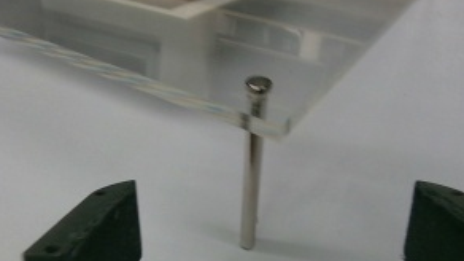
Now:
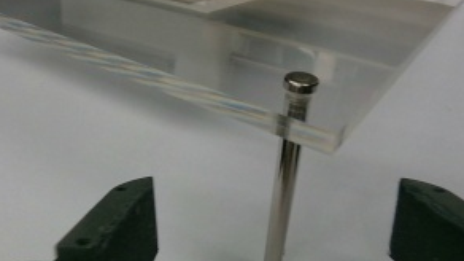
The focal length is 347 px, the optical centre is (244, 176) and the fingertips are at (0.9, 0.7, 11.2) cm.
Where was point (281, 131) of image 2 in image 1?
[245, 125]
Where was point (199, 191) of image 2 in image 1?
[184, 174]
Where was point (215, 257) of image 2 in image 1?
[196, 225]
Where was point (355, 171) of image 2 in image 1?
[321, 150]
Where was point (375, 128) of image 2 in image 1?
[340, 111]
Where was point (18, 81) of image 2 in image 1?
[16, 79]
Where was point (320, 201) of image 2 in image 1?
[290, 176]
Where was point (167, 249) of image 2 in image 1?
[152, 224]
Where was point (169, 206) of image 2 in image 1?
[158, 188]
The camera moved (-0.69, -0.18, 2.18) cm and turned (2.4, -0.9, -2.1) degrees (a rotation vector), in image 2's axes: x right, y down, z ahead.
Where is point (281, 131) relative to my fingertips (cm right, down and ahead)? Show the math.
Match in image 1: (245, 125)
Lens distortion: small
Without the rotation = (245, 125) rotated by (-2.4, 0.9, 2.1) degrees = (252, 140)
Parallax in x = 252 − 281 = -29 px
Pixels from centre = 252 − 244 = 8 px
Depth = (focal length × move right − pixels from centre × move ahead) / parallax = (347 × (-0.69) − 8 × 2.18) / (-29) = (-239.43 − 17.44) / (-29) = -256.87 / (-29) = 8.9 cm
Right of the camera = (x − centre x) × depth / focal length = (281 − 244) × 8.9 / 347 = 0.9 cm
Down from the camera = (y − centre y) × depth / focal length = (131 − 176) × 8.9 / 347 = -1.2 cm
From the fingertips = (right, down, depth) − fingertips = (0.9, -1.2, 8.9) − (0.9, 0.7, 11.2) = (0.0, -1.9, -2.3) cm
Between the fingers? no
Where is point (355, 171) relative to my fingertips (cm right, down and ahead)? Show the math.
Match in image 1: (321, 150)
Lens distortion: small
Without the rotation = (321, 150) rotated by (-2.4, 0.9, 2.1) degrees = (327, 167)
Parallax in x = 327 − 355 = -28 px
Pixels from centre = 327 − 244 = 83 px
Depth = (focal length × move right − pixels from centre × move ahead) / parallax = (347 × (-0.69) − 83 × 2.18) / (-28) = (-239.43 − 180.94) / (-28) = -420.37 / (-28) = 15.0 cm
Right of the camera = (x − centre x) × depth / focal length = (355 − 244) × 15.0 / 347 = 4.8 cm
Down from the camera = (y − centre y) × depth / focal length = (171 − 176) × 15.0 / 347 = -0.2 cm
From the fingertips = (right, down, depth) − fingertips = (4.8, -0.2, 15.0) − (0.9, 0.7, 11.2) = (3.9, -0.9, 3.8) cm
Between the fingers? no
